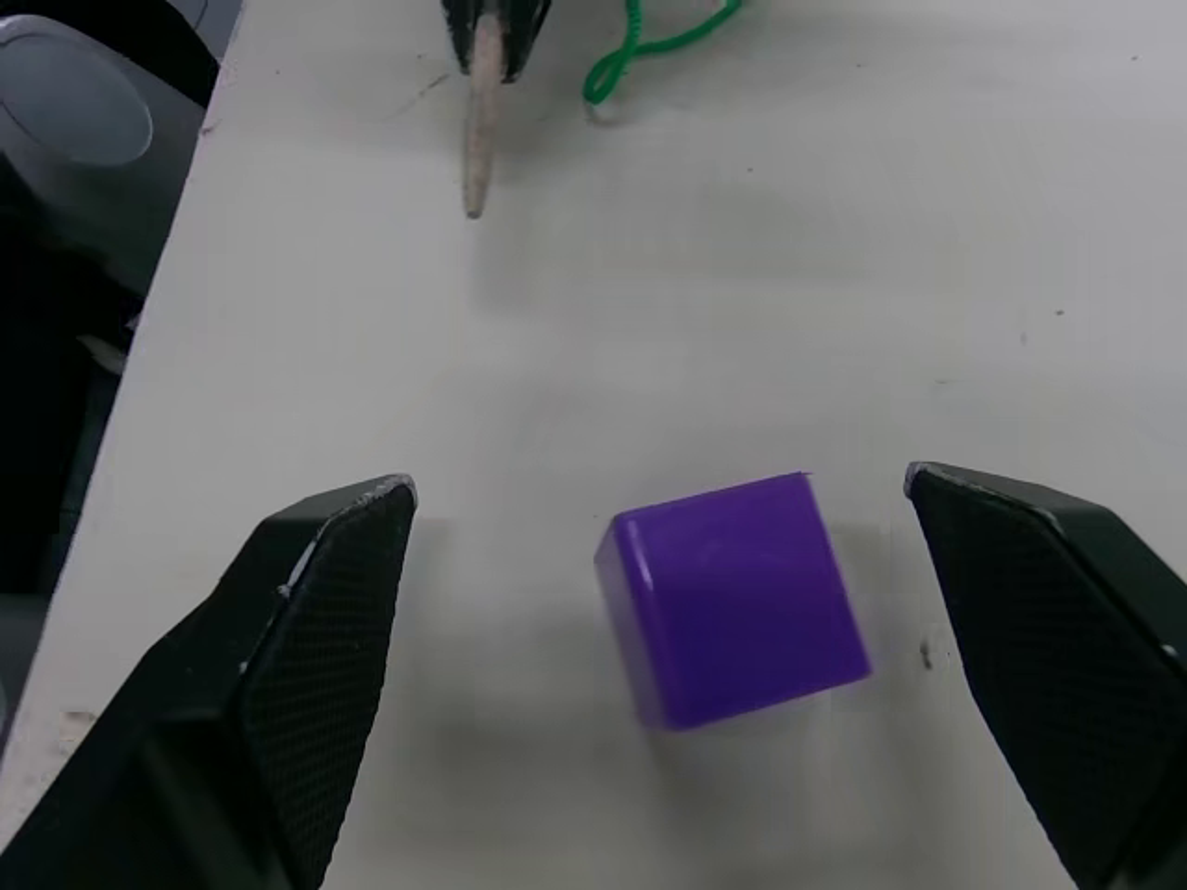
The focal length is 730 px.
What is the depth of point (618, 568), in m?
0.093
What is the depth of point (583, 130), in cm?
14.1
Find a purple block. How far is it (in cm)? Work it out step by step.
Location: (724, 588)
Edge pixels: (698, 496), (759, 706)
Span in the image = sqrt((759 - 698)^2 + (706 - 496)^2) = 219 px
Real span ≈ 2.6 cm
Depth = focal length * real span / span in the image = 730 * 2.6 / 219 = 8.7 cm
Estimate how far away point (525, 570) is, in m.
0.111
